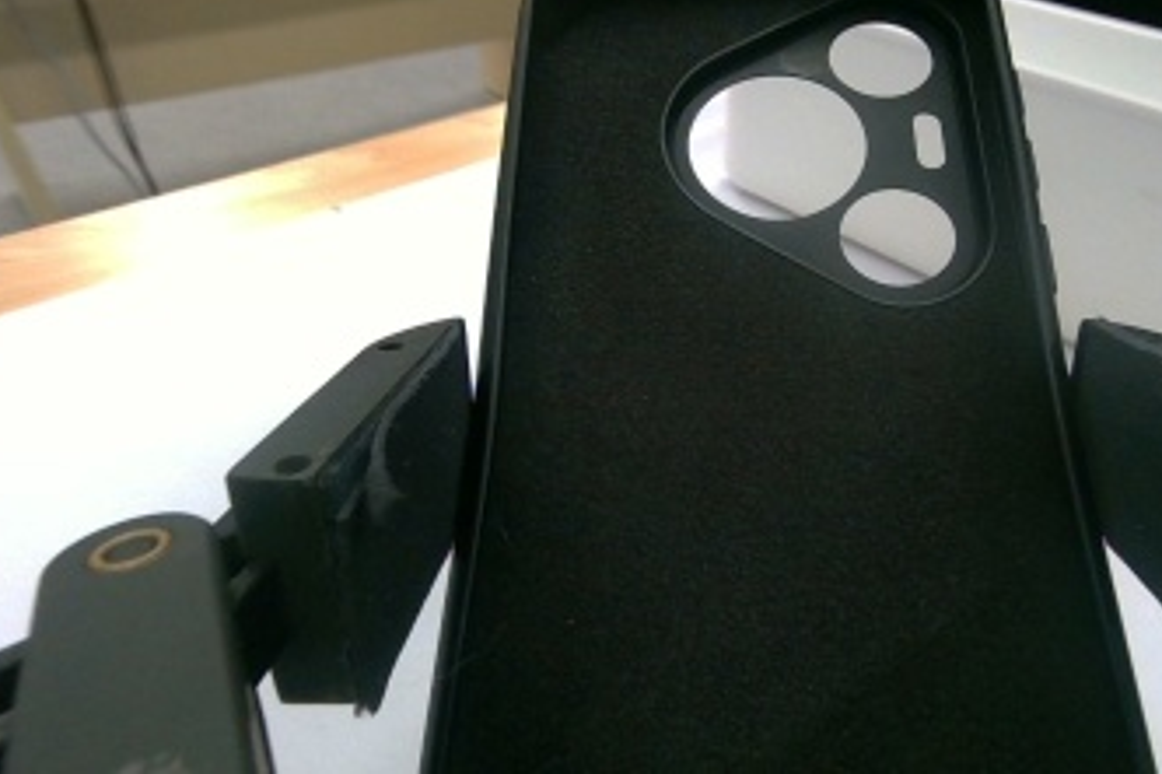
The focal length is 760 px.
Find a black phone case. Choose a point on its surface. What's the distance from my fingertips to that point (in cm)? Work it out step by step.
Where the fingertips would meet: at (756, 367), depth: about 11.2 cm
Black phone case: at (778, 586), depth: about 8.3 cm
Forward = object depth - fingertip depth = 8.3 - 11.2 = -2.9 cm
Right of the fingertips: about 0.0 cm
Down from the fingertips: about 2.3 cm
Distance = sqrt(forward^2 + right^2 + down^2) = sqrt((-2.9)^2 + 0.0^2 + 2.3^2) = 3.7 cm
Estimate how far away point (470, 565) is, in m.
0.08
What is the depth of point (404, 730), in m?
0.16
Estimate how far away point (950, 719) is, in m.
0.08
